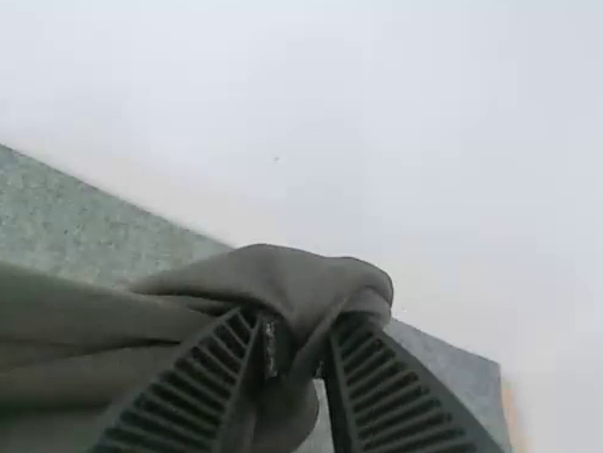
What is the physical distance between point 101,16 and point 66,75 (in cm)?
6.9

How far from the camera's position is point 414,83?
464 mm

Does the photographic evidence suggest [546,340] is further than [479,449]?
Yes

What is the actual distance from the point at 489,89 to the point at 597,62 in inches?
3.35

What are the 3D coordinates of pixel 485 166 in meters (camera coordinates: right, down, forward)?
(0.175, -0.057, 0.507)

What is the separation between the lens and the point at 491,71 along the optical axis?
445 mm

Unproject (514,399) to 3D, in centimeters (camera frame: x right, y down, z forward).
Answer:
(26.7, 21.7, 67.4)

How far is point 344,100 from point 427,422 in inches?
16.45

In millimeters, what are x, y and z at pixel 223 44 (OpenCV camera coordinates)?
(-65, -152, 457)

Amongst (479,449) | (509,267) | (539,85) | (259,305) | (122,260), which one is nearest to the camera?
(479,449)

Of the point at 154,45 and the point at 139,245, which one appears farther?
the point at 139,245

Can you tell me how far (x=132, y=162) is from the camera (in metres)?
0.545

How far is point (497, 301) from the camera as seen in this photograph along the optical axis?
2.070 feet

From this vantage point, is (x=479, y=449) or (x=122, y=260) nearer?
(x=479, y=449)

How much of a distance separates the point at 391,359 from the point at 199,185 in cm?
47.2

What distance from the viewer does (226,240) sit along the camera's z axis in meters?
0.597

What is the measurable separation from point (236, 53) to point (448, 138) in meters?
0.202

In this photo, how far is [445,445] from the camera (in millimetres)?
85

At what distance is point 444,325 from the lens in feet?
2.196

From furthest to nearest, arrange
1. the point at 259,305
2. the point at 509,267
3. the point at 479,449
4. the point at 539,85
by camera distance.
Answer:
1. the point at 509,267
2. the point at 539,85
3. the point at 259,305
4. the point at 479,449

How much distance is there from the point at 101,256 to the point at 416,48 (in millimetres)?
331

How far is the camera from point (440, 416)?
90mm

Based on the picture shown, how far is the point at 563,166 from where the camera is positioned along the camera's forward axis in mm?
496
